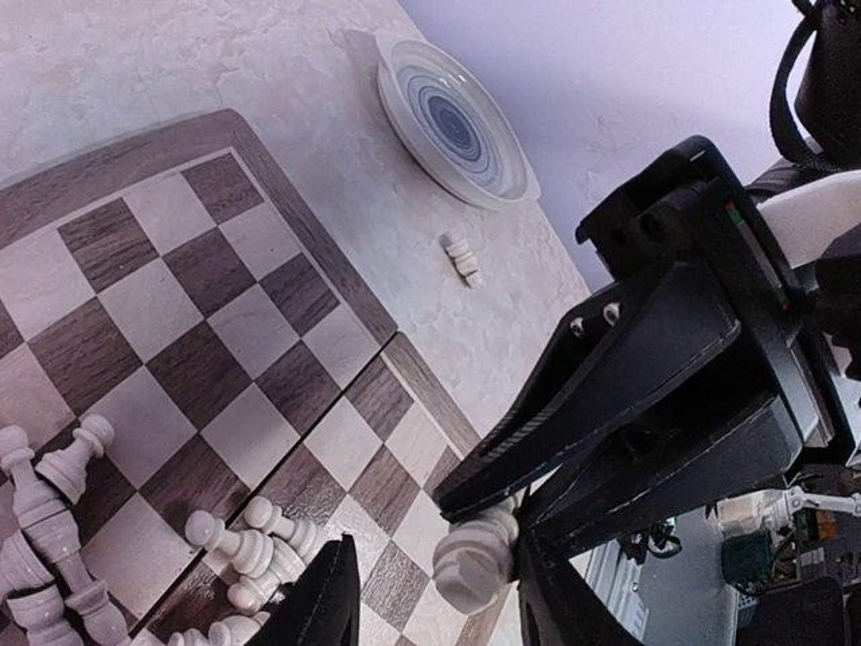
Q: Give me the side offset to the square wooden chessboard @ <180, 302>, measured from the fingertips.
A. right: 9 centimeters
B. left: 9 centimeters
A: B. left: 9 centimeters
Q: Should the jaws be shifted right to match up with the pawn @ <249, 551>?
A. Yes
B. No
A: B. No
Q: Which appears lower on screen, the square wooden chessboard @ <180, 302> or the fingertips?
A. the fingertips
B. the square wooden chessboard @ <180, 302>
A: A. the fingertips
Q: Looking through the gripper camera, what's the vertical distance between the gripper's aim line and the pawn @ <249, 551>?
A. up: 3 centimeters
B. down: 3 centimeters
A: B. down: 3 centimeters
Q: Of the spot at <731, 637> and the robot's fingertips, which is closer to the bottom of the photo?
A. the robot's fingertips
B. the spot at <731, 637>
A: B. the spot at <731, 637>
